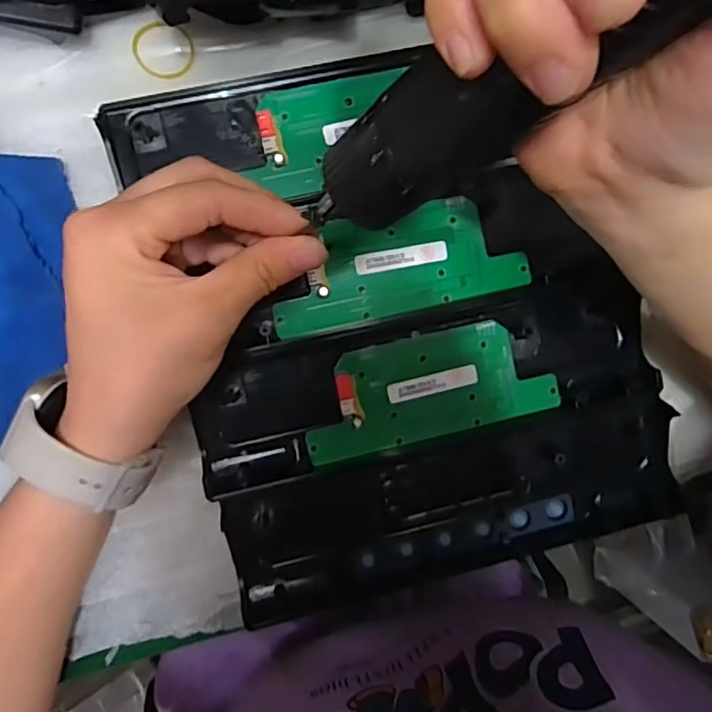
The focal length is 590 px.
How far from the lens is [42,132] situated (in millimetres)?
287

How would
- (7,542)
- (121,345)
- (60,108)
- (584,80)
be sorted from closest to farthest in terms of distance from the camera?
(584,80)
(121,345)
(7,542)
(60,108)

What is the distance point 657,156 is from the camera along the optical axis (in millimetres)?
141

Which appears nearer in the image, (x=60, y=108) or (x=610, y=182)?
(x=610, y=182)

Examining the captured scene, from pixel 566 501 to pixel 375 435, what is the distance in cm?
11.8

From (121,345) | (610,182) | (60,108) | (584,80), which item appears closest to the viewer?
(584,80)

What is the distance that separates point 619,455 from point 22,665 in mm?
311

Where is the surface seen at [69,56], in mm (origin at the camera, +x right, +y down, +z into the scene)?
(-145, -152, 286)

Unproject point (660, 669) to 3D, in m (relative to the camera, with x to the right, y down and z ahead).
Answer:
(0.131, 0.135, 0.266)

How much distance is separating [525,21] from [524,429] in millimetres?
248

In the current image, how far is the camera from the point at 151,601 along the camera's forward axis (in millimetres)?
316

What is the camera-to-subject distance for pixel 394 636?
32.0 centimetres

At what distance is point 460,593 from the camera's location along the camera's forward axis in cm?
42.2

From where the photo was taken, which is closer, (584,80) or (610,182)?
(584,80)

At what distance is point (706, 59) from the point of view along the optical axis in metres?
0.120

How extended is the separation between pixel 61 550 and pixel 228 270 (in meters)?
0.130

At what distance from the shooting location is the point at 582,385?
0.334 metres

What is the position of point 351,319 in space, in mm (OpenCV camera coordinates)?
(-3, -20, 308)

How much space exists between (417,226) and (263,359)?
109 mm

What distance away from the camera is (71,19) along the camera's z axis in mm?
262

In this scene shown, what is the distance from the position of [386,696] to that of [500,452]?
0.436 feet

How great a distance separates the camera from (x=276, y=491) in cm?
32.0

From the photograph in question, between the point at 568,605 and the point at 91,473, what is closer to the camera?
the point at 91,473
